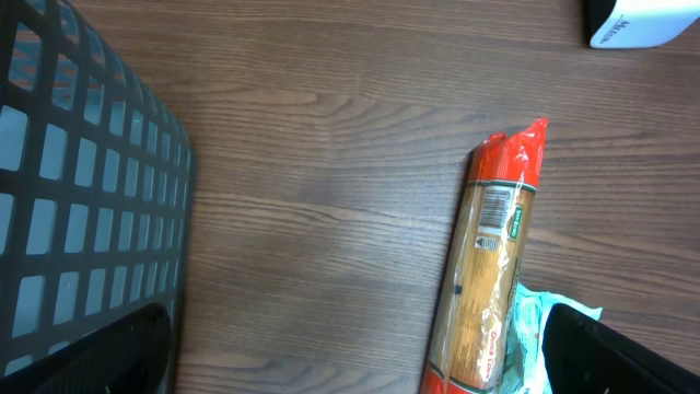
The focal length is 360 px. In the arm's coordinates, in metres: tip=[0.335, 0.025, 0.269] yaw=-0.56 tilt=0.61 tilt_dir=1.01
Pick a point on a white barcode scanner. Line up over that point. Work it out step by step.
White barcode scanner: pixel (630, 23)
Where the gripper would land: (350, 271)
Error right in the picture: about 0.281 m
Error up in the picture: about 0.249 m
Picture right, in the arm's axes = (cos(yaw), sin(yaw)) = (cos(-0.56), sin(-0.56)) = (0.847, -0.531)
Picture up, in the arm's axes = (-sin(yaw), cos(yaw)) = (0.531, 0.847)
Move = error right * picture right + error up * picture up = 0.281 * (0.847, -0.531) + 0.249 * (0.531, 0.847) = (0.370, 0.062) m
Goal = tip + move = (0.335, 0.025) + (0.370, 0.062) = (0.705, 0.087) m
Length of the move = sqrt(0.370^2 + 0.062^2) = 0.375 m
Lined up before moving (within 0.02 m)? 0.375 >= 0.02, so no
